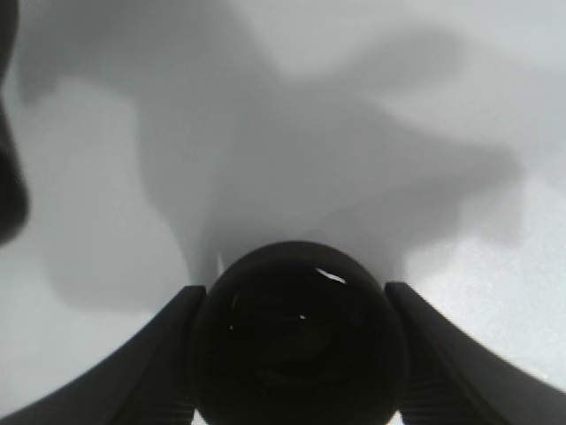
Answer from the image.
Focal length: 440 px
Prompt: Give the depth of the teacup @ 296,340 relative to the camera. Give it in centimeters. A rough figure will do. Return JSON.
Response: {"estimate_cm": 12}

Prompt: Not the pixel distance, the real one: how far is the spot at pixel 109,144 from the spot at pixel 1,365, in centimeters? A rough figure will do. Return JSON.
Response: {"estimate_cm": 8}

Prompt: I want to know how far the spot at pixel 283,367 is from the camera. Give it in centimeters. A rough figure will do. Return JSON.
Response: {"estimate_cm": 12}

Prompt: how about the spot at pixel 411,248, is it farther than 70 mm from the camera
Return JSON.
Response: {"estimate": true}

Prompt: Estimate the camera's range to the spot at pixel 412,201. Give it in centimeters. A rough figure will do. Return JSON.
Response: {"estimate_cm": 13}

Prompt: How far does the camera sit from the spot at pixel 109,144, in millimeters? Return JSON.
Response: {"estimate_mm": 127}

